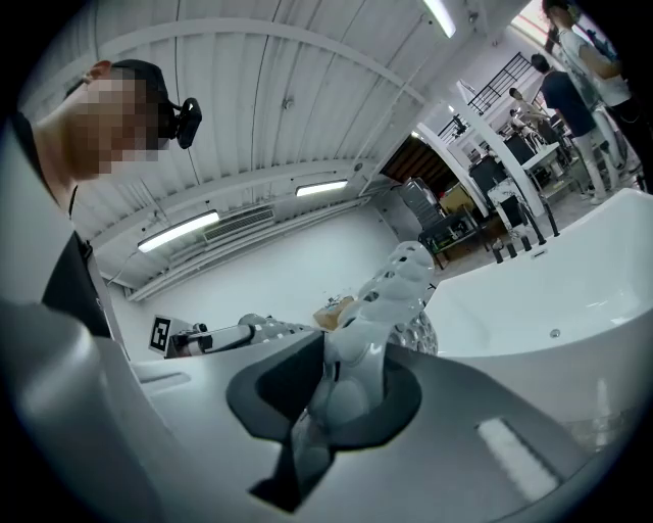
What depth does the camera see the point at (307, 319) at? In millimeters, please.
The camera is 3060 mm from the point at (307, 319).
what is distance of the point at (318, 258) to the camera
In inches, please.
Looks like 142.5 in.
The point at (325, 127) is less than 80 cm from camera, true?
No.
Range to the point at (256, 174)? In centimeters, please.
Around 185.4 cm.
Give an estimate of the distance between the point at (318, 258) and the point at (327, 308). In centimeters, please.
Around 126.0 cm, point to point.
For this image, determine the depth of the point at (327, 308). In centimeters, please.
About 280.5 cm from the camera.
